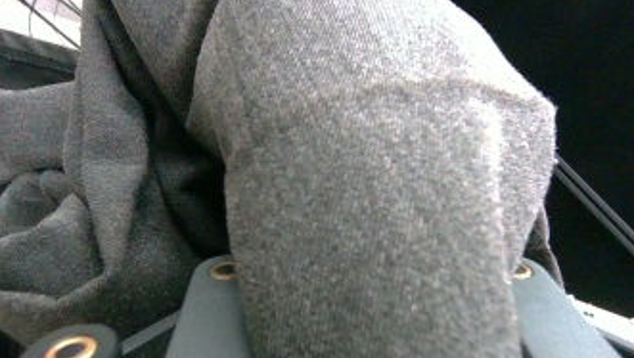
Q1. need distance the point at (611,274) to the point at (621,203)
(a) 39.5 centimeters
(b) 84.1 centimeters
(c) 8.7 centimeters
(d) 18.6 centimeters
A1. d

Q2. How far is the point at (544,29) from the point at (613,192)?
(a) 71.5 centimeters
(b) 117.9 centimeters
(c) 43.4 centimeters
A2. c

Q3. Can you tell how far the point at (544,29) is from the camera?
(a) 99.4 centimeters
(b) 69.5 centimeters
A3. a

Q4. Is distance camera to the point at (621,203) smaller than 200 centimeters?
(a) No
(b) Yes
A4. b

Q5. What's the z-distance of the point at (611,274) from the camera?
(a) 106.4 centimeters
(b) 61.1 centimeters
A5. a

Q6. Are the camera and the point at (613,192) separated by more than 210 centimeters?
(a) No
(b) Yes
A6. a

